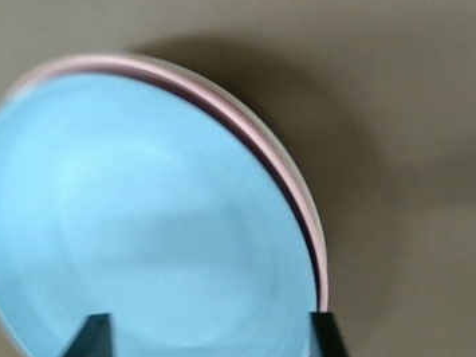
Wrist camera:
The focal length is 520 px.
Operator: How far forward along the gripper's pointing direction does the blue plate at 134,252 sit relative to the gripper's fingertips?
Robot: Ignoring sideways offset, the blue plate at 134,252 is ahead of the fingertips along the gripper's pointing direction by 10.5 cm.
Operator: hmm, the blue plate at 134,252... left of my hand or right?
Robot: The blue plate at 134,252 is positioned to the gripper's left.
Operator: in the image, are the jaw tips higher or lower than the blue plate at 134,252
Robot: The jaw tips are lower in the image.
